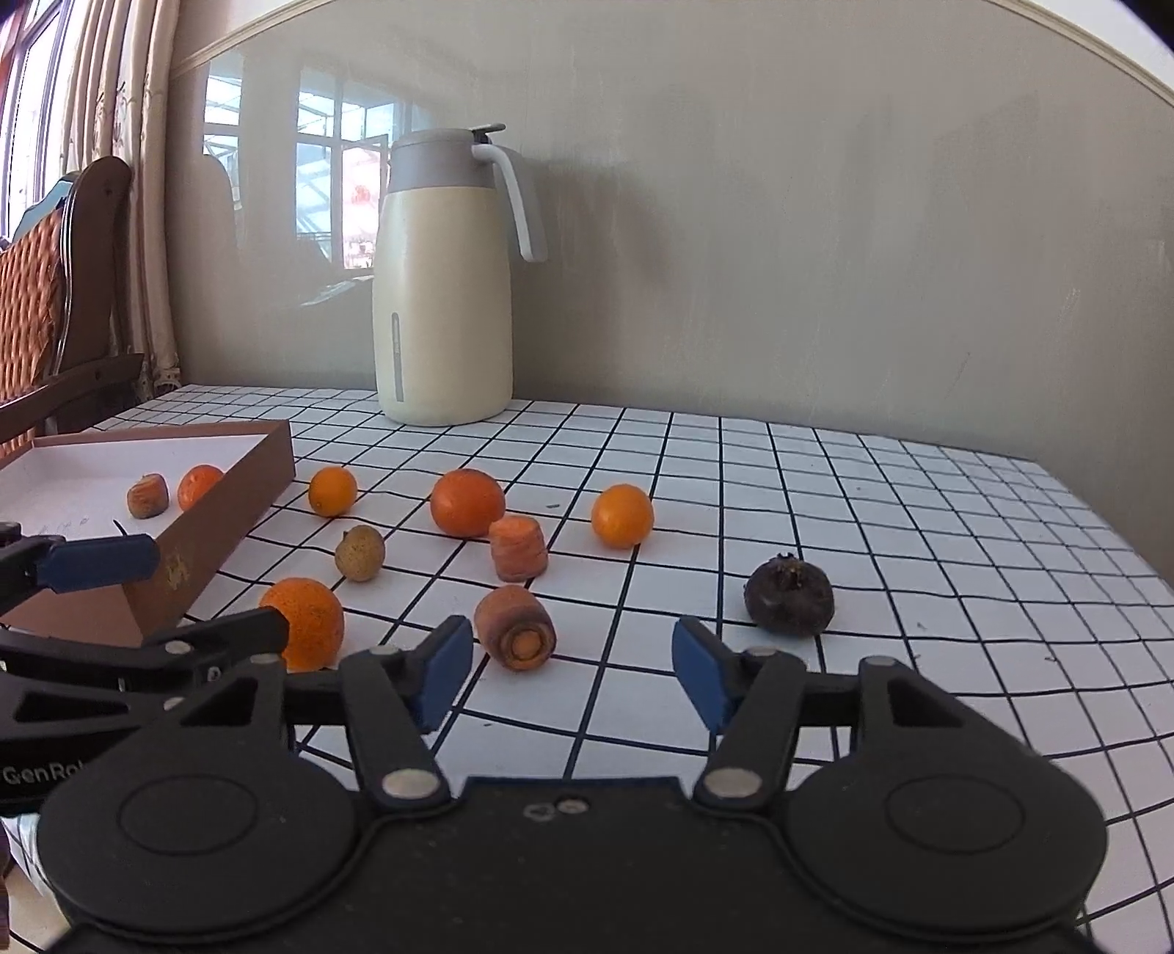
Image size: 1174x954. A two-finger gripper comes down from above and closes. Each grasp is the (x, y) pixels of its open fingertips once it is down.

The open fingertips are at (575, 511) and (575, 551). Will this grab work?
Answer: No

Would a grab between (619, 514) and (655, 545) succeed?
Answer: Yes

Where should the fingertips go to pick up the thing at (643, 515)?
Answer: [[569, 522], [676, 526]]

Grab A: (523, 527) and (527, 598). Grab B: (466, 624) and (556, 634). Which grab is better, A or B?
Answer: A

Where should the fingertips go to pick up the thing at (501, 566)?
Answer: [[481, 552], [560, 564]]

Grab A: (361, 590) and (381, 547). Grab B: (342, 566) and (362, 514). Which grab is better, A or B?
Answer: A

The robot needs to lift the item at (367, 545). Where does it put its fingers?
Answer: [[324, 561], [407, 569]]

